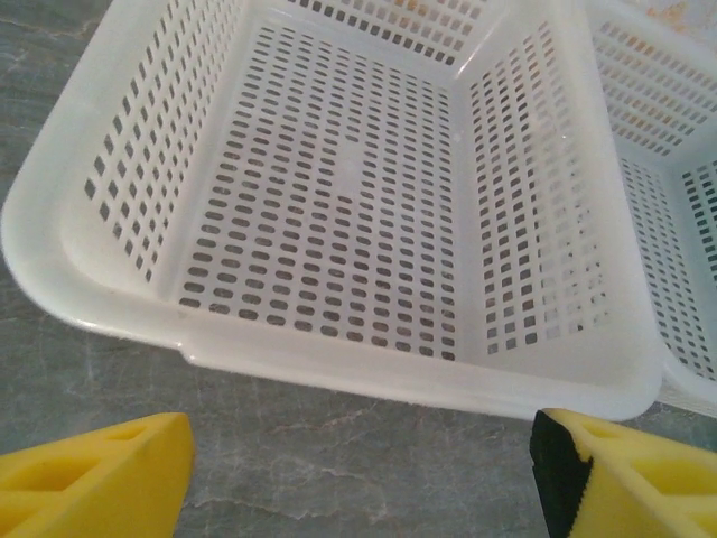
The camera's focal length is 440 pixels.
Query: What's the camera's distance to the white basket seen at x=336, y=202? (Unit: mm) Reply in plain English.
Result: Measured from the camera, the white basket seen at x=336, y=202 is 297 mm away.
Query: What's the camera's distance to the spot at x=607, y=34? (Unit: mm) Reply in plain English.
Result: Measured from the camera, the spot at x=607, y=34 is 389 mm away.
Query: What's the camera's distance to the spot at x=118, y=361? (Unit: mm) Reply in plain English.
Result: Measured from the camera, the spot at x=118, y=361 is 217 mm away.
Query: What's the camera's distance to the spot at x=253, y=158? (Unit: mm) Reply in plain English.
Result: Measured from the camera, the spot at x=253, y=158 is 289 mm away.
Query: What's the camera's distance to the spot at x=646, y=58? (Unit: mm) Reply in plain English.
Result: Measured from the camera, the spot at x=646, y=58 is 404 mm away.
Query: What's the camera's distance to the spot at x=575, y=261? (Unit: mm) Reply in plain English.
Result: Measured from the camera, the spot at x=575, y=261 is 243 mm away.
